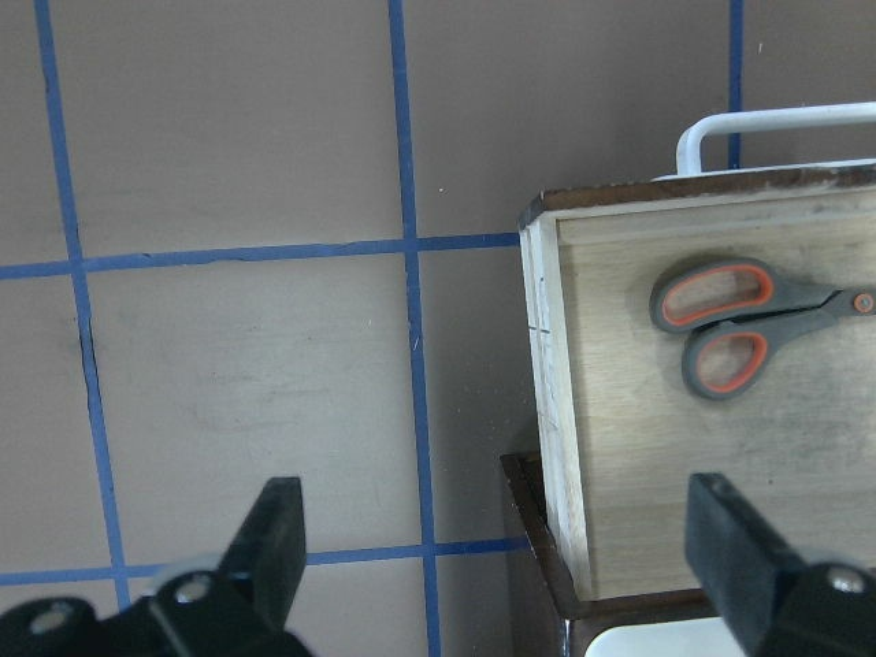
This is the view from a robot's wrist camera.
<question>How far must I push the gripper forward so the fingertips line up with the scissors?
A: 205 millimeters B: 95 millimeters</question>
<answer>A</answer>
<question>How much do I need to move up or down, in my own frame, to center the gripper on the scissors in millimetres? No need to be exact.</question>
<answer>Up: 8 millimeters.</answer>
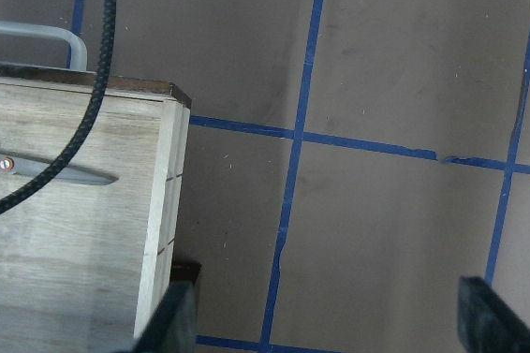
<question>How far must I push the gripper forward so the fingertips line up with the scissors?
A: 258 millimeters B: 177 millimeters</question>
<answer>B</answer>
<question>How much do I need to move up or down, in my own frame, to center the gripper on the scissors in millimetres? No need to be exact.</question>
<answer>Up: 13 millimeters.</answer>
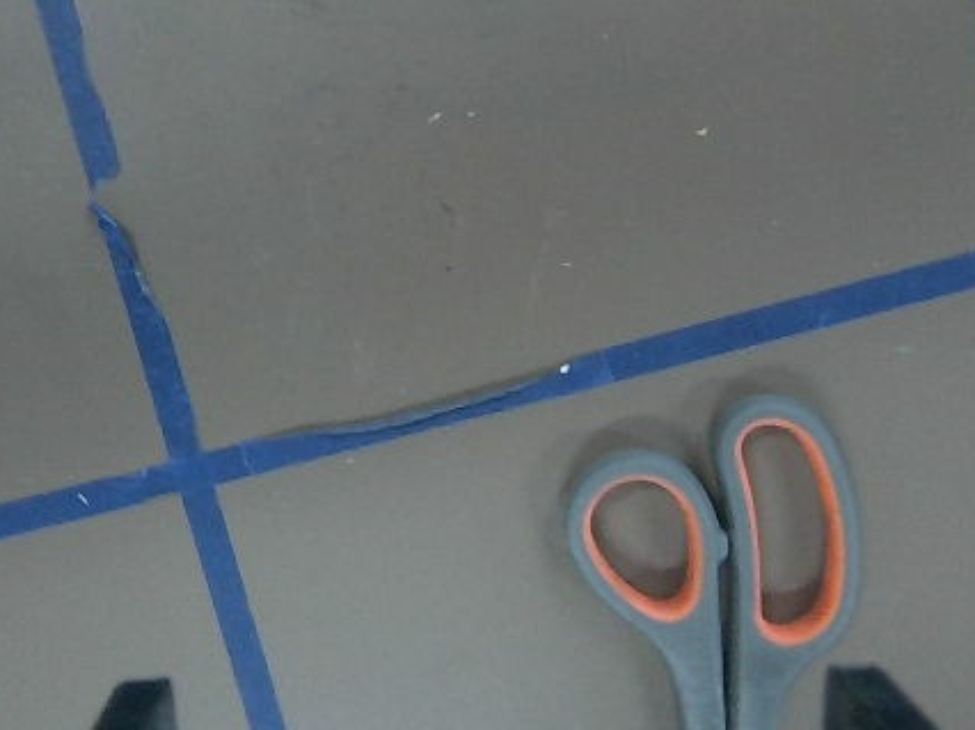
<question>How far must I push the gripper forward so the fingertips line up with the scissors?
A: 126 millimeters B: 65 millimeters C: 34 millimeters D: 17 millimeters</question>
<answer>A</answer>
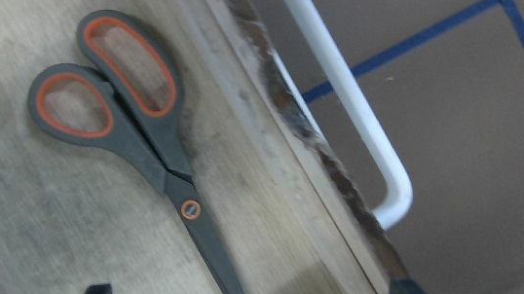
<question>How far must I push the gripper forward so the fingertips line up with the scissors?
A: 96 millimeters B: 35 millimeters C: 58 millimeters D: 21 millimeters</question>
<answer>A</answer>
